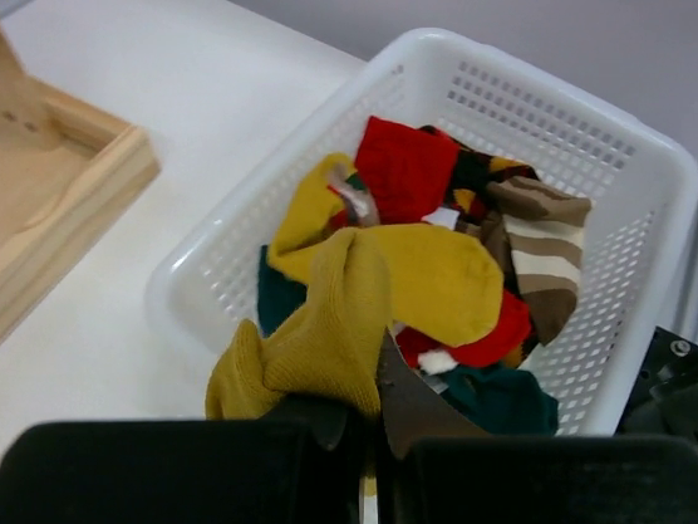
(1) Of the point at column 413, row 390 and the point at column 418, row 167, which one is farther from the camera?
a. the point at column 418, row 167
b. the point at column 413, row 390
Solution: a
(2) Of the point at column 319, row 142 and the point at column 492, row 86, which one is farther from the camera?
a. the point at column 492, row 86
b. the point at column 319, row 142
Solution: a
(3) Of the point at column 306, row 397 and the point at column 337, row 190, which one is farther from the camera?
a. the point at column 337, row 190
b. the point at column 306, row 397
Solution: a
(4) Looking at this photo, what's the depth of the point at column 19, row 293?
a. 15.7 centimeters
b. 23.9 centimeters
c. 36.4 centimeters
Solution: c
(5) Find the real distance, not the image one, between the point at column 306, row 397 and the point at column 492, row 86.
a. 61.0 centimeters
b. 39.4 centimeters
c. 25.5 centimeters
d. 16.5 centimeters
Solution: b
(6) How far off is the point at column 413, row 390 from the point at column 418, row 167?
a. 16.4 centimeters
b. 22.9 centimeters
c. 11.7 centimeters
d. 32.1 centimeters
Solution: d
